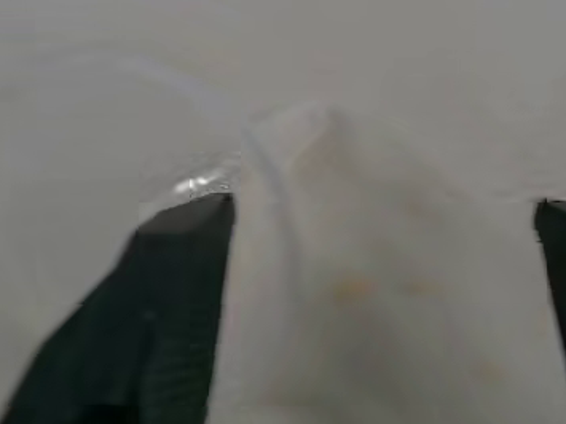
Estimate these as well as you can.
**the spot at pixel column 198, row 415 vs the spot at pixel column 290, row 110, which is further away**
Between the spot at pixel column 198, row 415 and the spot at pixel column 290, row 110, the object deeper in the scene is the spot at pixel column 290, row 110.

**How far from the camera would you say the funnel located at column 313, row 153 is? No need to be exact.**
The funnel located at column 313, row 153 appears at a camera distance of 157 millimetres.

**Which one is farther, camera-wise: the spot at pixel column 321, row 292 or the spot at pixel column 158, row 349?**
When the spot at pixel column 321, row 292 and the spot at pixel column 158, row 349 are compared by camera distance, the farther is the spot at pixel column 321, row 292.

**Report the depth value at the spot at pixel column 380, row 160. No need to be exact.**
From the lens, the spot at pixel column 380, row 160 is about 155 millimetres away.

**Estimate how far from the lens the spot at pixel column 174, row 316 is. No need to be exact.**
The spot at pixel column 174, row 316 lies at roughly 71 millimetres from the camera.

